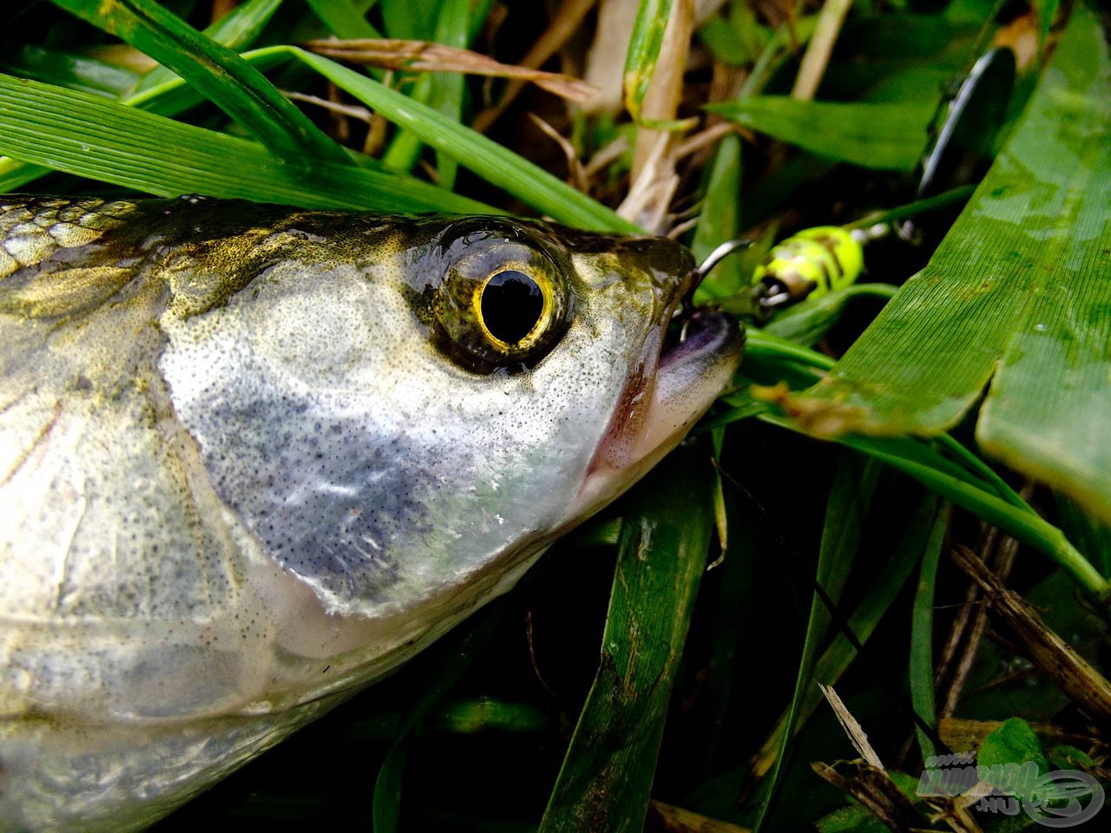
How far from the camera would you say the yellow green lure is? 11.9 centimeters
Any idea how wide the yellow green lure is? 0.8 centimeters
